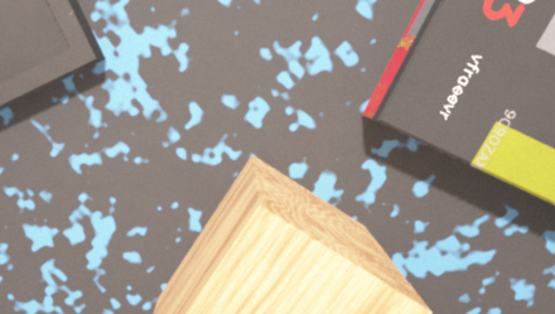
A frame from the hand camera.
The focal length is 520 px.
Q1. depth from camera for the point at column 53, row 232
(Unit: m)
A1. 0.189 m.

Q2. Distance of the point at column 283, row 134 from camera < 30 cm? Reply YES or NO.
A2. YES.

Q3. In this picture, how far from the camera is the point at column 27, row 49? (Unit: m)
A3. 0.174 m.

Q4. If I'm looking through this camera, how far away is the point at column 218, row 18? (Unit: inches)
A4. 7.1 in.

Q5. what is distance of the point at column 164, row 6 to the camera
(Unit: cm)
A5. 17.8 cm.

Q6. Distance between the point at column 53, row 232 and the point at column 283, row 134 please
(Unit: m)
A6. 0.095 m.

